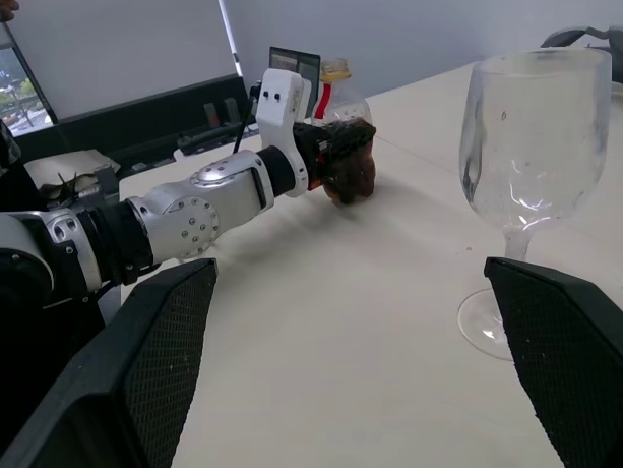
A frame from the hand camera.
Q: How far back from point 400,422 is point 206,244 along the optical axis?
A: 10.8 cm.
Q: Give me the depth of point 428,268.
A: 35.1 cm.
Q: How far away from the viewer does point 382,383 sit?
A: 26.7 cm.
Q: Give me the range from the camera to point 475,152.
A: 20.0 cm.
